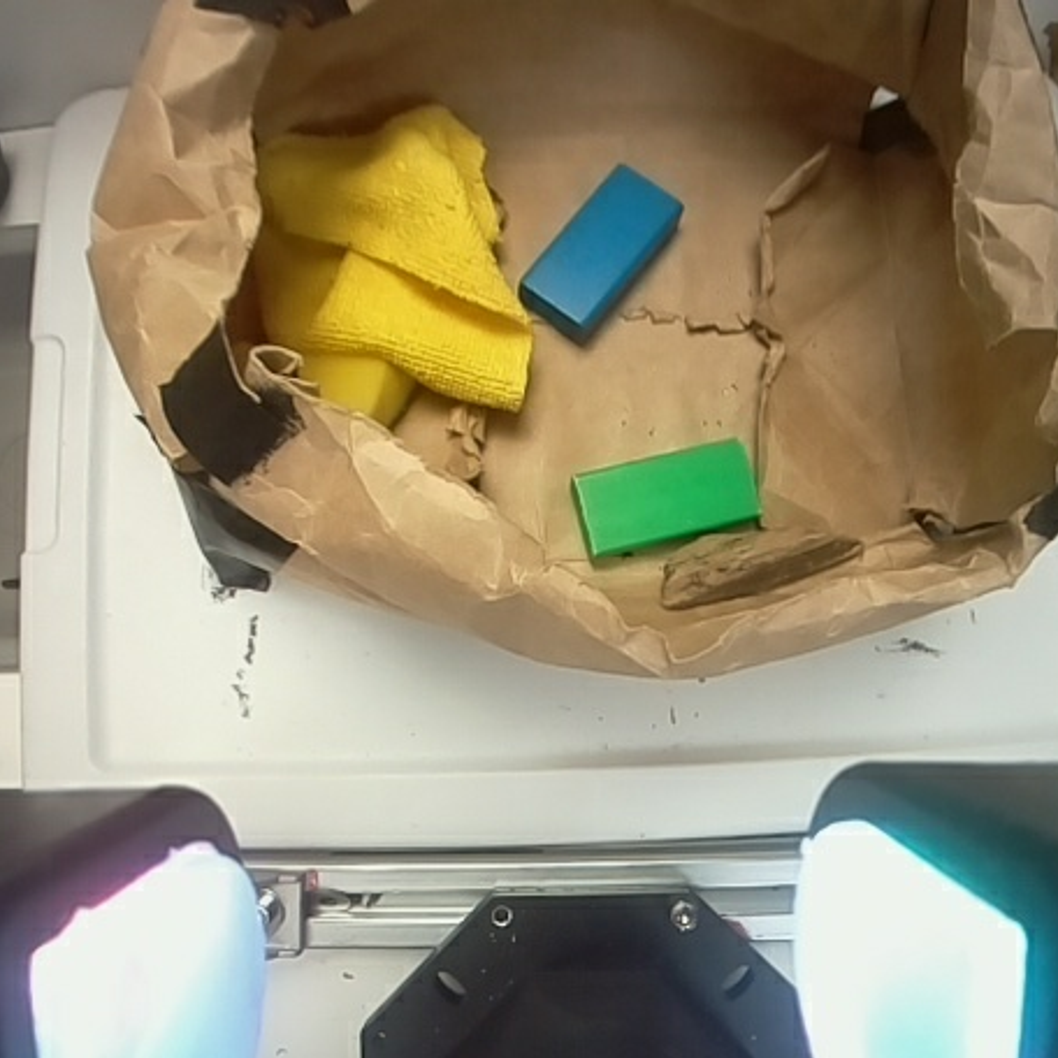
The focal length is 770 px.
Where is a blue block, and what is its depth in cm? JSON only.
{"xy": [602, 247], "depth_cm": 27.0}
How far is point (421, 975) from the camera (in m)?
0.250
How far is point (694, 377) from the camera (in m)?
0.282
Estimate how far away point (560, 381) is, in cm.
28.1
